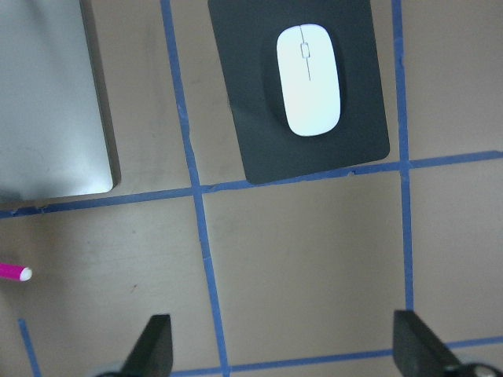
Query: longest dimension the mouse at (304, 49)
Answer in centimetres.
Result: 11.1 centimetres
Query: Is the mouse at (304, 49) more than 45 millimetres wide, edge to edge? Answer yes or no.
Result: yes
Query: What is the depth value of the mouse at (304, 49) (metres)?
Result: 0.364 metres
